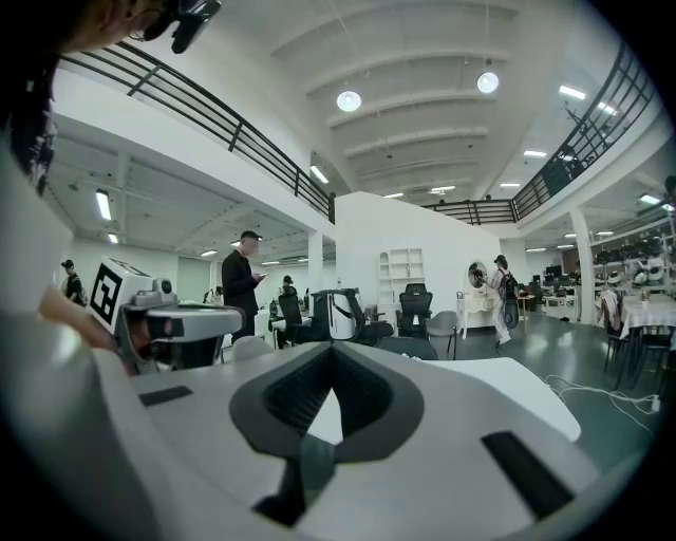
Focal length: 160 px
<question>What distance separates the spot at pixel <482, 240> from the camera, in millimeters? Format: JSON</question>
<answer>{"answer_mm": 2913}</answer>
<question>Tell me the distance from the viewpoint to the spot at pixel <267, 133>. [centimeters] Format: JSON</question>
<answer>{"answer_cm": 245.6}</answer>
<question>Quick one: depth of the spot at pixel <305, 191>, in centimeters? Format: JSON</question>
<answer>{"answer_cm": 340.8}</answer>
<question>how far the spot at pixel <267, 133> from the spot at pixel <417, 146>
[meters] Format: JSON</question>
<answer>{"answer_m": 5.366}</answer>
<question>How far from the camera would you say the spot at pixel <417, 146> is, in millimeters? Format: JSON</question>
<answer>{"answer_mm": 4813}</answer>
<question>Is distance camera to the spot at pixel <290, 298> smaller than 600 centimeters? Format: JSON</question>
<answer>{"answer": true}</answer>
